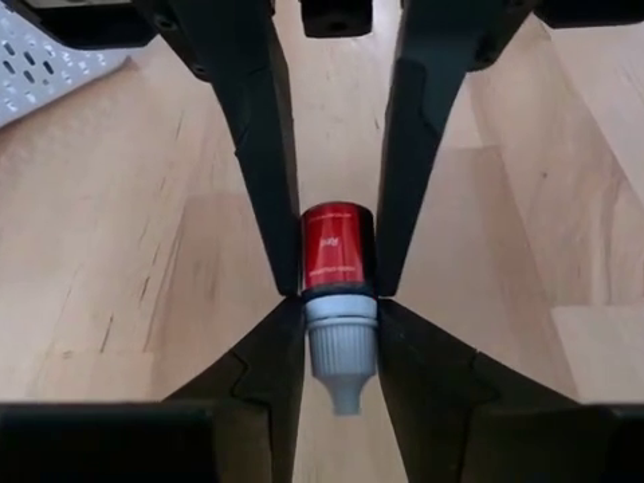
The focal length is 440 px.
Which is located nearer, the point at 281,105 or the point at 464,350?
the point at 464,350

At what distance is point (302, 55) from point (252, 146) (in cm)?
17.4

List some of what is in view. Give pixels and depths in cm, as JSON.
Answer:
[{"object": "small red vial", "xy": [336, 248], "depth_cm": 10.1}, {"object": "grey dropper cap", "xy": [341, 334], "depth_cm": 9.5}]

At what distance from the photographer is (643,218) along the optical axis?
17.1cm

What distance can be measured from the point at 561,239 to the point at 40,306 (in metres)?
0.20

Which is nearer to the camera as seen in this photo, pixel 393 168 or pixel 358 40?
pixel 393 168

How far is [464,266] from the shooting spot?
16.4cm

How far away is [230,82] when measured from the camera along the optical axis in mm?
96

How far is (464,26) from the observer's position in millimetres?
92

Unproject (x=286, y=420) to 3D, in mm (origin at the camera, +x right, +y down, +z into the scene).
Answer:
(-6, 32, 76)

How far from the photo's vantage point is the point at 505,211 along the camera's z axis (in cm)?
17.7

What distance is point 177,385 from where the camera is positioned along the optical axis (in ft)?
0.48

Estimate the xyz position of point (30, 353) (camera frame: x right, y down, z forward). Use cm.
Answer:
(-10.9, 4.2, 15.5)

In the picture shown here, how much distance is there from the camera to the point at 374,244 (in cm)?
10.2

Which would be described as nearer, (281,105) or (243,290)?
(281,105)

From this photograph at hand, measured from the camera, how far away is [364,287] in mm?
99

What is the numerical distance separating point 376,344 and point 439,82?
59mm

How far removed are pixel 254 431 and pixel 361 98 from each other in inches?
7.89
